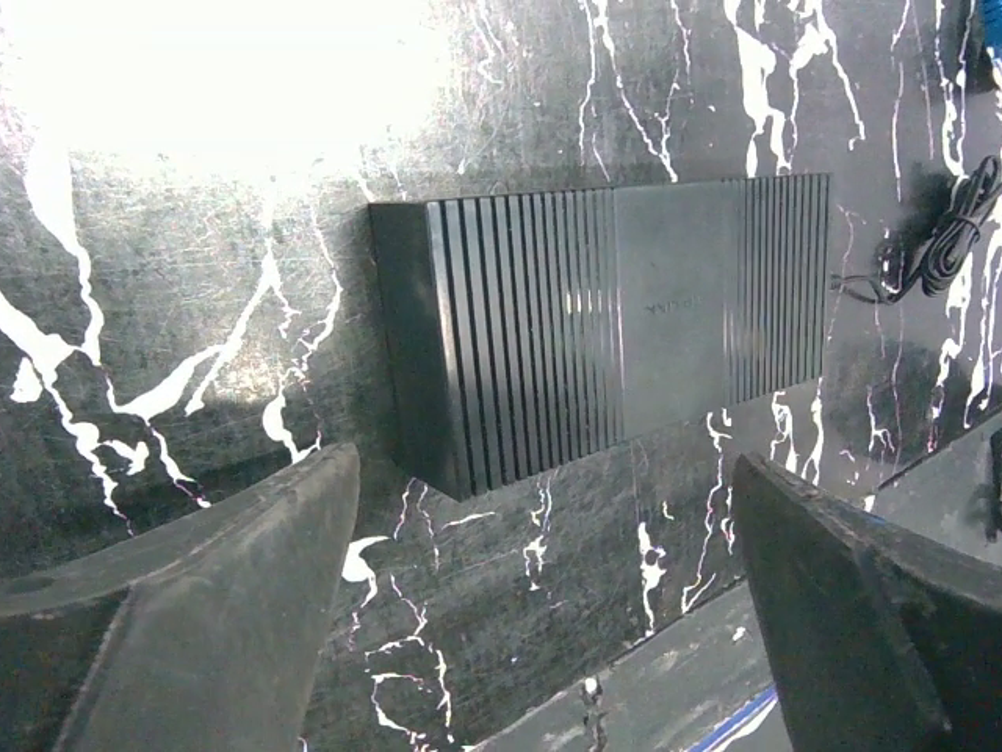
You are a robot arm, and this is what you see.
Determine whether the switch at pixel x=623, y=323 is wider than 5 centimeters. Reply YES or NO.
Answer:
YES
Depth to the switch at pixel x=623, y=323, please. Roughly is fine.
Answer:
Roughly 17 centimeters from the viewpoint.
